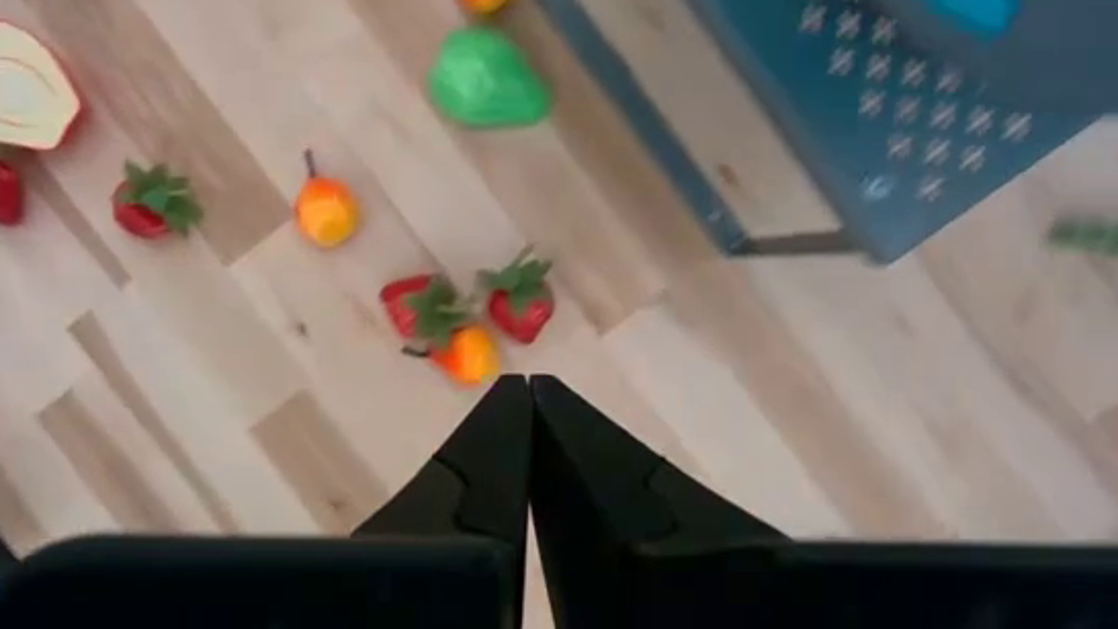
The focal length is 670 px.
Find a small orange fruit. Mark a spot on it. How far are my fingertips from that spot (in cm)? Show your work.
Where the fingertips would meet: pixel (531, 399), depth ≈ 10.9 cm
Small orange fruit: pixel (326, 210), depth ≈ 31.8 cm
Ahead = object depth − fingertip depth = 31.8 − 10.9 = 20.9 cm
Right of the fingertips ≈ -7.8 cm
Down from the fingertips ≈ -5.5 cm
Total distance = √(ahead² + right² + down²) = √(20.9² + (-7.8)² + (-5.5)²) = 23.0 cm
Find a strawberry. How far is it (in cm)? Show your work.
Position in the image: (158, 210)
Opposite edges: (113, 197), (202, 208)
Apparent size = √((202 − 113)² + (208 − 197)²) = 90 px
Actual size ≈ 4.2 cm
Distance = focal length × actual size / apparent size = 670 × 4.2 / 90 = 31.3 cm
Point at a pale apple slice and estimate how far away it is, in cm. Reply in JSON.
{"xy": [11, 101], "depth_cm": 31.9}
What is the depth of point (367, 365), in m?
0.347
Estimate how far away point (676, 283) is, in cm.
34.4
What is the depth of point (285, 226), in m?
0.346
